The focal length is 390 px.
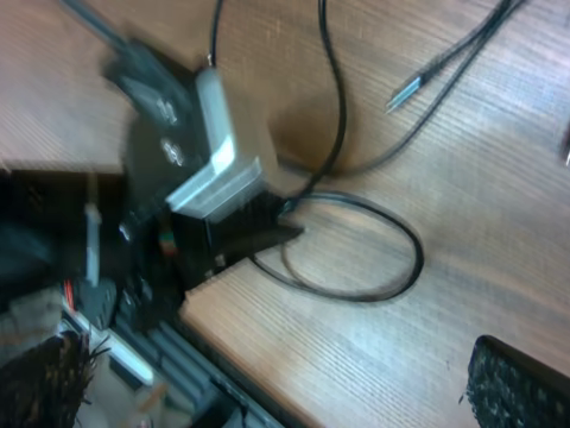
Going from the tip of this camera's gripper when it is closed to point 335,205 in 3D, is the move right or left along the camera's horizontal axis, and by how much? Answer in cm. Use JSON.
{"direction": "right", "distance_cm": 3.8}

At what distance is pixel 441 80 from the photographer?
0.795 feet

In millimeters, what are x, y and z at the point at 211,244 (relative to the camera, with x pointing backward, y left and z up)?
(-179, 34, -14)

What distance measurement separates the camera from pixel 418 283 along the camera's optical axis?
0.889 feet

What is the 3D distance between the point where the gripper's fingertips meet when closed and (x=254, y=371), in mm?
285

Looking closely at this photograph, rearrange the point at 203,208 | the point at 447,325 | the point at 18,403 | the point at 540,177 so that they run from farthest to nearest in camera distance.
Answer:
the point at 447,325 → the point at 540,177 → the point at 203,208 → the point at 18,403

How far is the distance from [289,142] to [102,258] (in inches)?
6.72

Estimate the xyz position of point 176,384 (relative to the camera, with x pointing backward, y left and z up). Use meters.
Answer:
(-0.394, 0.112, -0.175)

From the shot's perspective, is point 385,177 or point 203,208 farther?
point 385,177

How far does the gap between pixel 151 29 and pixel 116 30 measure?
1.77 inches

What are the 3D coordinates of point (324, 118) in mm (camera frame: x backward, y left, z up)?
(-283, -29, 70)

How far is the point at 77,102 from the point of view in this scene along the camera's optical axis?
41.0 centimetres

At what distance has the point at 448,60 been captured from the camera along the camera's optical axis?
23.9 cm

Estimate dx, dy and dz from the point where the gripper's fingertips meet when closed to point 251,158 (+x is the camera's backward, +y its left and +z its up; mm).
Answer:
(-38, 11, 53)

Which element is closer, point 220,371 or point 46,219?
point 46,219

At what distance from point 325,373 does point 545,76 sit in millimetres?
260

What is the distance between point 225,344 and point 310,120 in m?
0.223

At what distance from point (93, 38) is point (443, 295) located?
1.306 feet

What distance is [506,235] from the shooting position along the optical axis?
240 mm

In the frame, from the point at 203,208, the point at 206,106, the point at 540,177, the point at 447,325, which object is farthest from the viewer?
the point at 447,325

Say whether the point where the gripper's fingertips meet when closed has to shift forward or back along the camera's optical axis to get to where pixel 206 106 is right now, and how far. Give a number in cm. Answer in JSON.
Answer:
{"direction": "forward", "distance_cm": 3.9}

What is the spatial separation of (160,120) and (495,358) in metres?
0.129

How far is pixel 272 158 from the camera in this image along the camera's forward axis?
14.5 centimetres

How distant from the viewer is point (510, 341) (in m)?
0.249

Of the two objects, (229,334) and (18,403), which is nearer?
(18,403)

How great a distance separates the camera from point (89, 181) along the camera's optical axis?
17.5 cm

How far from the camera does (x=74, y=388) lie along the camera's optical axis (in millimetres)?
86
